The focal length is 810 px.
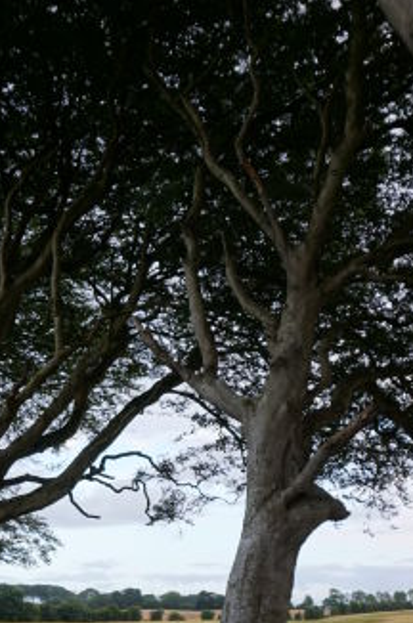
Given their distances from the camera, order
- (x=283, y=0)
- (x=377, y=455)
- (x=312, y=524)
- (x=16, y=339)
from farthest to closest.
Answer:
(x=16, y=339)
(x=377, y=455)
(x=283, y=0)
(x=312, y=524)

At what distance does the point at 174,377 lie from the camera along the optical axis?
18.1 metres

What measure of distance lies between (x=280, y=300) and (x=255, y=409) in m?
5.95

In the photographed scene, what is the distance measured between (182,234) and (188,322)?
3.99m

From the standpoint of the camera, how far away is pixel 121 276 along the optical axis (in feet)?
59.1

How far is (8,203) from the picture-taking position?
1525cm

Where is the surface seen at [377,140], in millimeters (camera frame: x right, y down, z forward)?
(3042, -3049, 14822)

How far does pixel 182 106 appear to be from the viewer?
14.0 meters

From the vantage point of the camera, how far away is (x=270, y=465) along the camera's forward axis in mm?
11808

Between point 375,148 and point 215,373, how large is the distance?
17.4 ft

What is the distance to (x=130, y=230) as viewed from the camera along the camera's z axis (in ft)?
57.5

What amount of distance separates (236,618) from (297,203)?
825 cm

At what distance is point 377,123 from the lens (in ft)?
47.4

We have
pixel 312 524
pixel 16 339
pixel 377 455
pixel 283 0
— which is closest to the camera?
pixel 312 524

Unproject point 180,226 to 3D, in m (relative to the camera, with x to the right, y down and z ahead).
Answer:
(-0.49, -1.57, 15.05)

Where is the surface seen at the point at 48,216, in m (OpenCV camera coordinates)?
(-3.36, -2.01, 17.03)

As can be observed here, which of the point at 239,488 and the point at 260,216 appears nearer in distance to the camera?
the point at 260,216

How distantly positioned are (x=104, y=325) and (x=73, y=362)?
4291 millimetres

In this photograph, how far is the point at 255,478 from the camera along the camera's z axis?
1178 centimetres

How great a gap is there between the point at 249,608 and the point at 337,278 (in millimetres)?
5186

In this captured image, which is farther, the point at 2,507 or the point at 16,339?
the point at 16,339

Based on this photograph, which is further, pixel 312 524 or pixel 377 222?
pixel 377 222

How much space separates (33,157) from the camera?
15692 millimetres
